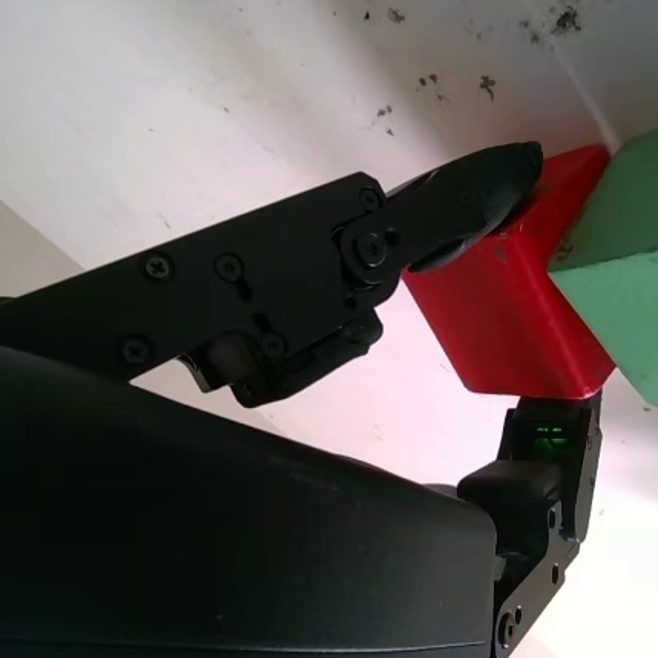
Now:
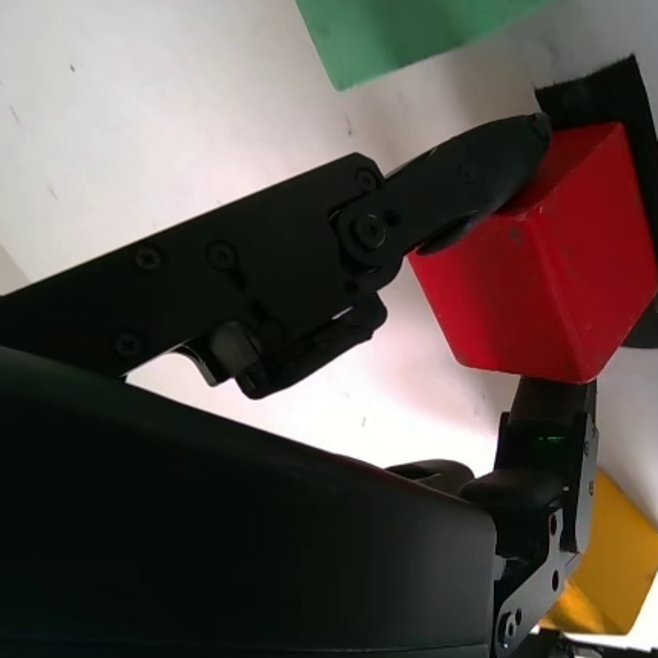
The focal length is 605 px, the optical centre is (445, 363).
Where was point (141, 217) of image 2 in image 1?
[353, 374]
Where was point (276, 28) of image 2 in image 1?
hidden
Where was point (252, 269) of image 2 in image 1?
on the gripper
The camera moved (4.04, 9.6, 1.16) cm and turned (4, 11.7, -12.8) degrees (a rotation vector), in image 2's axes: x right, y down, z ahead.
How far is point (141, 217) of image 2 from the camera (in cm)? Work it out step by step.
In image 1: (353, 374)
Lens distortion: small
Corrected for the turn = (353, 374) rotated by (-4, -11.7, 12.8) degrees = (216, 382)
Shift in y = 382 - 217 = 165 px
Pixels from centre = 382 - 363 = 19 px
Depth = (focal length * move down - pixels from centre * move ahead) / shift = (605 * 9.6 - 19 * 1.16) / 165 = (5808 - 22.04) / 165 = 5785.96 / 165 = 35.1 cm
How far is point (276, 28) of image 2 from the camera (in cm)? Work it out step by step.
In image 1: hidden, so can't triangulate
Depth ≈ 20.4 cm
